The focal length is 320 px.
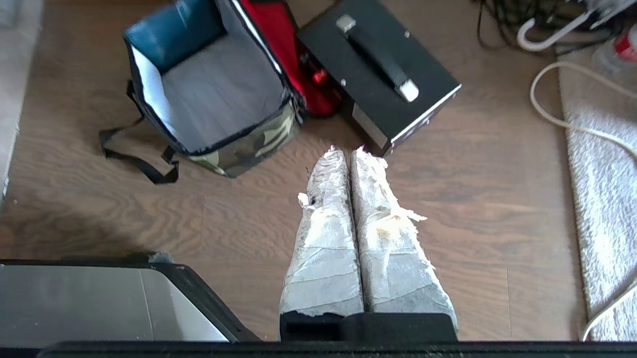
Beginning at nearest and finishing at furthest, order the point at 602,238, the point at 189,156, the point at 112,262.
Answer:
the point at 112,262 < the point at 189,156 < the point at 602,238

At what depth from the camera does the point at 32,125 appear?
71.2cm

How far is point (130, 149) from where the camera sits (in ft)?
2.285

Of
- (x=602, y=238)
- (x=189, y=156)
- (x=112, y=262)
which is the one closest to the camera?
(x=112, y=262)

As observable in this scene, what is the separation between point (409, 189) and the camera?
66.3 centimetres

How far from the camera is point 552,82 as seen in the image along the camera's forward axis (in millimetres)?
690

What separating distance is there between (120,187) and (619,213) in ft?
3.445

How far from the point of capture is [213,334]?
0.386 m

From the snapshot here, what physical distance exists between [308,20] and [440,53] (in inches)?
12.28

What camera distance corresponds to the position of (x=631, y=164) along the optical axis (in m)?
0.664

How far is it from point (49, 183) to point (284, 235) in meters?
0.528

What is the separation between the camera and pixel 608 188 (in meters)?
0.656

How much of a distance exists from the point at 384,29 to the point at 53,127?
74.4cm

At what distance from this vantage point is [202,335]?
1.284ft

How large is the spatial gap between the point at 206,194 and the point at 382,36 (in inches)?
18.34

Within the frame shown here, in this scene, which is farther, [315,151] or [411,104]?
[315,151]

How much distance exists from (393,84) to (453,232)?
322 mm

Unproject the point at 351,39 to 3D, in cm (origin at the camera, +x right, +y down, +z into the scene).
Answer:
(5.6, -25.4, 56.5)

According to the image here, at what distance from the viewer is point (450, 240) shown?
64.4 centimetres

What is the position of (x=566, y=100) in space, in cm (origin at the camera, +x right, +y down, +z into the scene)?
(53.5, -17.5, 68.0)

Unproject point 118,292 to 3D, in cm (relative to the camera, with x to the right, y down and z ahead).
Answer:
(-25.2, 13.8, 39.7)

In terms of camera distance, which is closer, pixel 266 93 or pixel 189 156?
pixel 189 156
